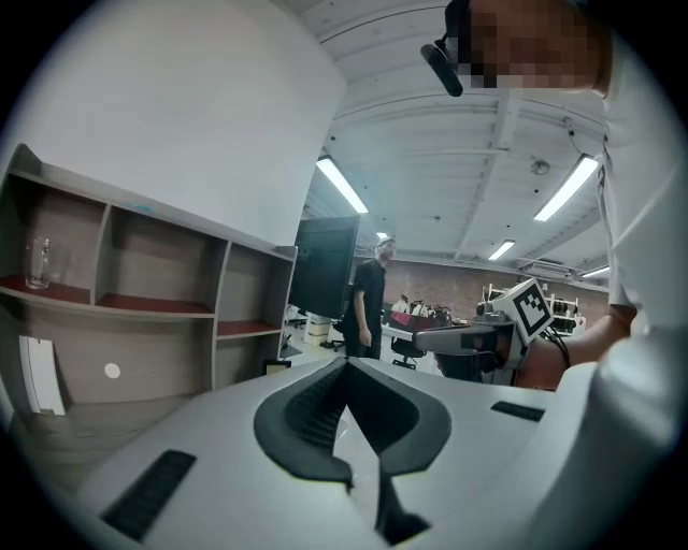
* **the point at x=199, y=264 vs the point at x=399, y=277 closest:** point at x=199, y=264
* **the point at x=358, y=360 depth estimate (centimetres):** 11
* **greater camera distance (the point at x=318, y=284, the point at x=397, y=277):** point at x=397, y=277
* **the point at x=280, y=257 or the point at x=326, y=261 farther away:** point at x=326, y=261
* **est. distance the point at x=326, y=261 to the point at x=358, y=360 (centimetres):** 104
